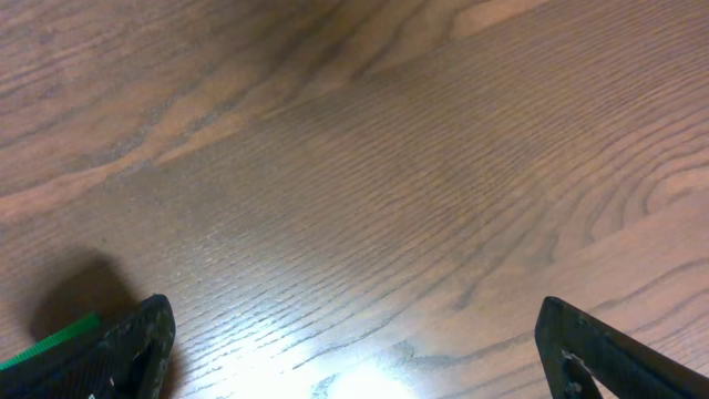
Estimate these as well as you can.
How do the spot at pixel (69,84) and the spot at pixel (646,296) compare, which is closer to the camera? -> the spot at pixel (69,84)
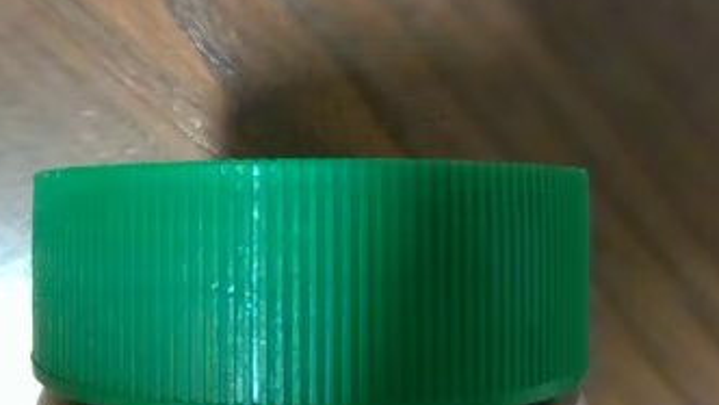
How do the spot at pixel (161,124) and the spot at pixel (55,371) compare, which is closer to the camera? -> the spot at pixel (55,371)
